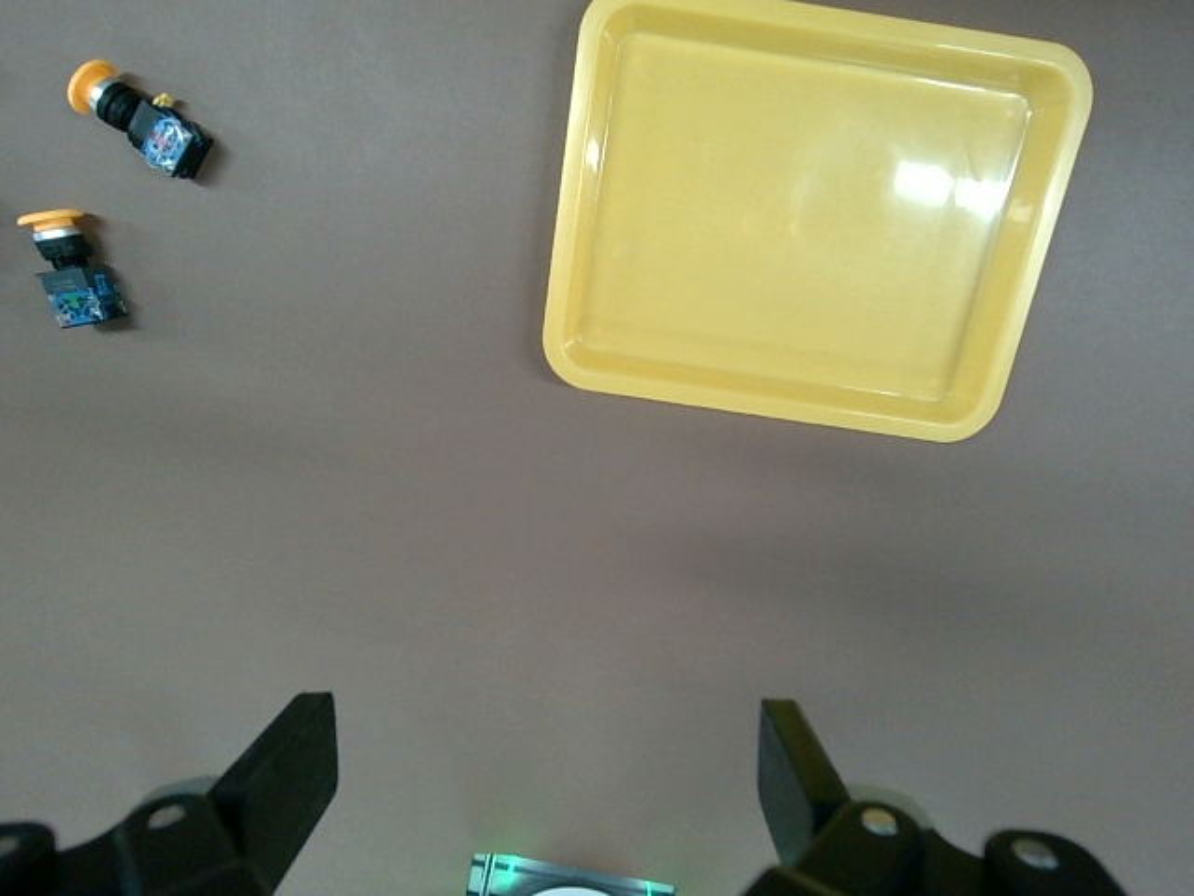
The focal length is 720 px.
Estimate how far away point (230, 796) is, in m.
0.114
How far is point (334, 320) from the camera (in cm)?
54.1
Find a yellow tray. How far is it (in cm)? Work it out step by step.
Pixel: (810, 195)
Edges: (565, 177), (1045, 247)
Size in pixels = sqrt((1045 - 565)^2 + (247 - 177)^2) = 485 px
Actual size ≈ 33.1 cm
Distance from the camera = focal length * actual size / size in pixels = 720 * 33.1 / 485 = 49.1 cm
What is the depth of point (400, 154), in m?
0.507
